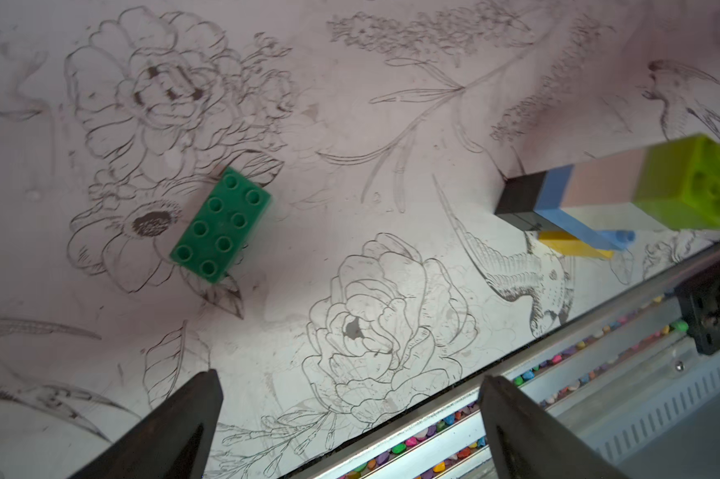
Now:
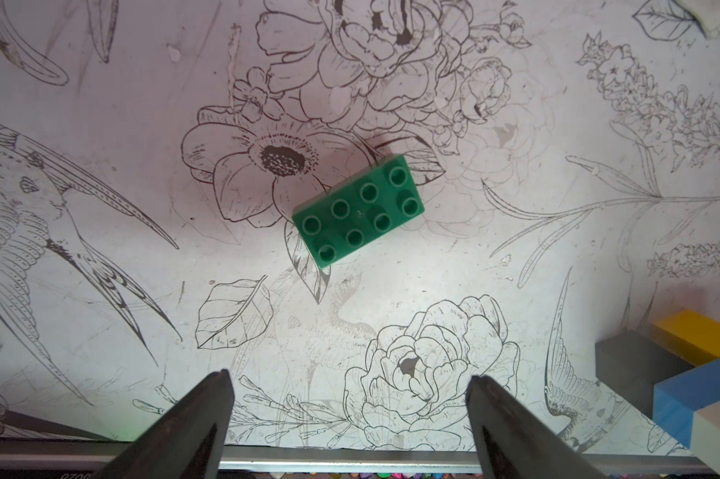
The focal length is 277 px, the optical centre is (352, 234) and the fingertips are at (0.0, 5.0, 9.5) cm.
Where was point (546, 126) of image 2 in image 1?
[339, 90]
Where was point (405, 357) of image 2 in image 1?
[345, 323]
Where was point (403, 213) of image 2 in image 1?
[251, 204]
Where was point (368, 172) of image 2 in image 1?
[212, 192]
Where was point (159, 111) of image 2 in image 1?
[39, 240]
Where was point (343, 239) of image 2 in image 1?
[215, 249]
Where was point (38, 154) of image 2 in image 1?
out of view
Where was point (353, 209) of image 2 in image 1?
[212, 224]
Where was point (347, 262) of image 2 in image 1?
[246, 271]
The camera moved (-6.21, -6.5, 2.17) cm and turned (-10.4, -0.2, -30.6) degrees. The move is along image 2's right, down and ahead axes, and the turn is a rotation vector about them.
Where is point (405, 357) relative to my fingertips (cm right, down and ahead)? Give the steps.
Match in image 1: (345, 323)
Lens distortion: small
Corrected for the turn = (345, 323) rotated by (10.4, 0.2, 30.6) degrees = (316, 257)
Parallax in y = 257 - 357 = -100 px
Pixels from centre = 257 - 234 = 23 px
Depth = (focal length × move down - pixels from centre × move ahead) / parallax = (277 × (-6.5) - 23 × 2.17) / (-100) = (-1800.5 - 49.91) / (-100) = -1850.41 / (-100) = 18.5 cm
Right of the camera ≈ 3.6 cm
Down from the camera ≈ 7.7 cm
Offset = (right, down, depth) - fingertips = (3.6, 7.7, 18.5) - (0.0, 5.0, 9.5) = (3.6, 2.7, 9.0) cm
Between the fingers? no
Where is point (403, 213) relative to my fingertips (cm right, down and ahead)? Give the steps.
Match in image 1: (251, 204)
Lens distortion: small
Corrected for the turn = (251, 204) rotated by (10.4, 0.2, 30.6) degrees = (291, 103)
Parallax in x = 291 - 403 = -112 px
Pixels from centre = 291 - 352 = -61 px
Depth = (focal length × move right - pixels from centre × move ahead) / parallax = (277 × (-6.21) - (-61) × 2.17) / (-112) = (-1720.17 - (-132.37)) / (-112) = -1587.8 / (-112) = 14.2 cm
Right of the camera = (x - centre x) × depth / focal length = (403 - 352) × 14.2 / 277 = 2.6 cm
Down from the camera = (y - centre y) × depth / focal length = (213 - 234) × 14.2 / 277 = -1.1 cm
Offset = (right, down, depth) - fingertips = (2.6, -1.1, 14.2) - (0.0, 5.0, 9.5) = (2.6, -6.1, 4.7) cm
Between the fingers? no
